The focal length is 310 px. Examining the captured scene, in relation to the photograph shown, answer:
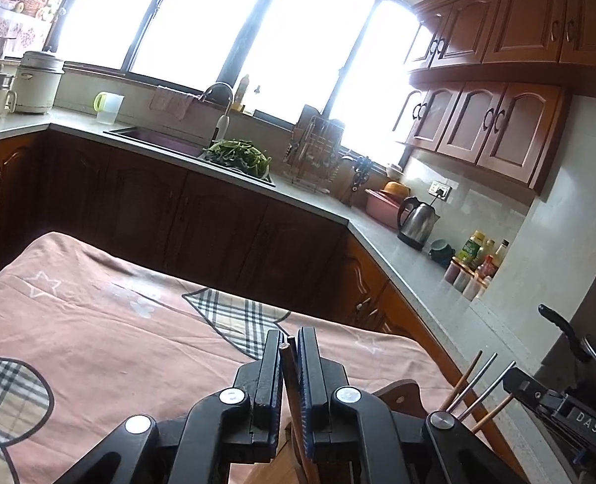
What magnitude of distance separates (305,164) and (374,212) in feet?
1.547

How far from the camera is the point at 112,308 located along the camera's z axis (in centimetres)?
35.4

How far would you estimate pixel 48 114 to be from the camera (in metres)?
1.034

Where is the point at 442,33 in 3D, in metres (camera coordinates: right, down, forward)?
(0.782, -1.128, 1.228)

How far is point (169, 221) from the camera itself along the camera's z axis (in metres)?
1.196

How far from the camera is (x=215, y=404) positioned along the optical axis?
71 mm

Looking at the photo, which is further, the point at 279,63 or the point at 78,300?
the point at 279,63

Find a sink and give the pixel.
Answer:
(163, 140)

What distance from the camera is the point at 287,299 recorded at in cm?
142.0

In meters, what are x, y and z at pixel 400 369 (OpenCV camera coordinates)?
(0.192, 0.234, 0.515)

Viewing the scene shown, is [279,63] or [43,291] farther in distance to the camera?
[279,63]

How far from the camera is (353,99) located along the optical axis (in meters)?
1.858

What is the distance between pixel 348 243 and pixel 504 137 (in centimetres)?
78.5

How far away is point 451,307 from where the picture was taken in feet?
2.739

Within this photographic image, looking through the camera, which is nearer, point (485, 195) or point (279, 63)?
point (485, 195)

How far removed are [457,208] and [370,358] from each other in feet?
4.031

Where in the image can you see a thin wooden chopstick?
(294, 401)

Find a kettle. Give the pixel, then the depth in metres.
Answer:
[418, 222], 1.416 metres

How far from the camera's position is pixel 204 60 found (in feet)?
5.253

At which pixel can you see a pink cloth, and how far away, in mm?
[78,331], 289 mm

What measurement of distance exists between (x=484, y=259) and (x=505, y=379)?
3.641 ft

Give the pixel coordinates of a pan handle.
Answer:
(561,324)
